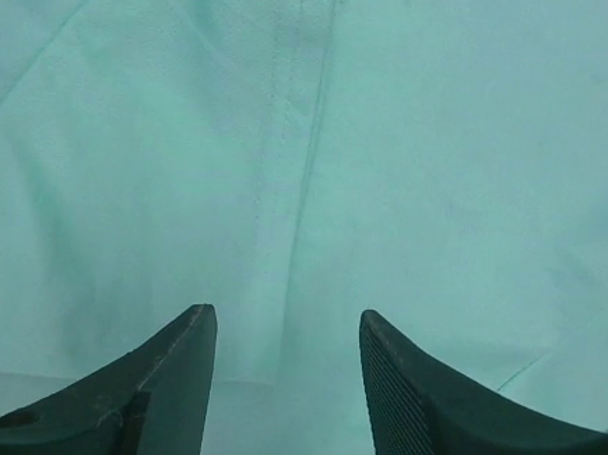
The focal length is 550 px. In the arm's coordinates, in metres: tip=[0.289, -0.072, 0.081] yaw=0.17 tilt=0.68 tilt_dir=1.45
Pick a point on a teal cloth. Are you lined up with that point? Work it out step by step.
Teal cloth: at (449, 123)
Where the gripper would land if lowered straight down: (246, 260)
Offset right in the picture ≈ 0.082 m
Offset up in the picture ≈ 0.052 m
Picture right, in the arm's axes = (cos(yaw), sin(yaw)) = (cos(0.17), sin(0.17)) = (0.986, 0.169)
Picture up, in the arm's axes = (-sin(yaw), cos(yaw)) = (-0.169, 0.986)
Move = offset right × picture right + offset up × picture up = 0.082 × (0.986, 0.169) + 0.052 × (-0.169, 0.986) = (0.072, 0.065) m
New position = tip + move = (0.289, -0.072) + (0.072, 0.065) = (0.361, -0.007) m
Length of the move = √(0.072² + 0.065²) = 0.097 m
Lined up (within 0.02 m)? 0.097 ≥ 0.02, so no
